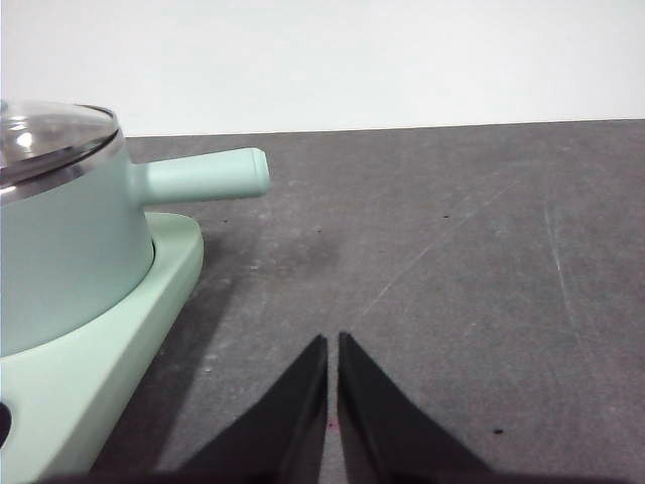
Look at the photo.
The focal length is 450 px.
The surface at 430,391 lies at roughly 10.5 inches from the camera.
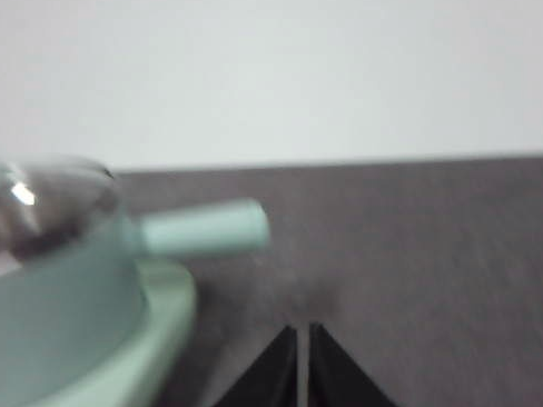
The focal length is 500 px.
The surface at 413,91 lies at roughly 25.8 inches from the camera.
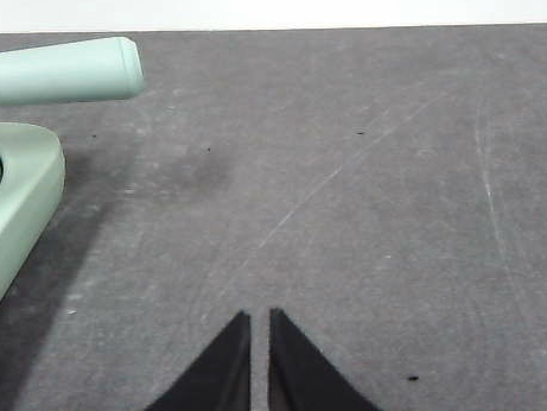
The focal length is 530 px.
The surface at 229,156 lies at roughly 16.4 inches from the camera.
